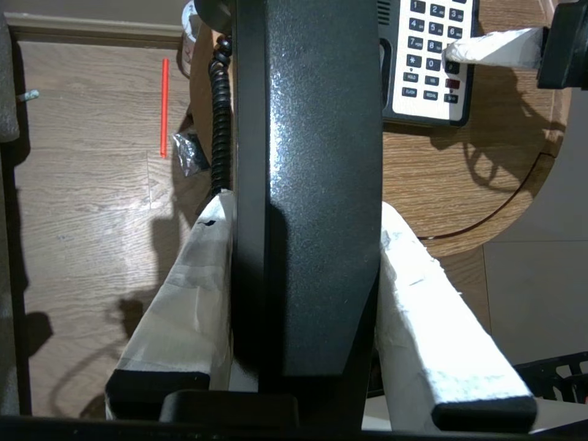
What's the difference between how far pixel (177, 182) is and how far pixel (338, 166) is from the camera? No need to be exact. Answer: 0.80 metres.
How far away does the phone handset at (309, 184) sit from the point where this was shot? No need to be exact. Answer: 0.09 metres.
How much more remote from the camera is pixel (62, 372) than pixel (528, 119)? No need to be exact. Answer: 0.32 metres.
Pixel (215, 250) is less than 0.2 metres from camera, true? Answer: Yes.
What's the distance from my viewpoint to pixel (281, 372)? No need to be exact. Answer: 0.08 metres.
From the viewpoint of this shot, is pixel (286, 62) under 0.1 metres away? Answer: Yes.
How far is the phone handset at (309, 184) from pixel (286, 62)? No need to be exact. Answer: 0.03 metres.
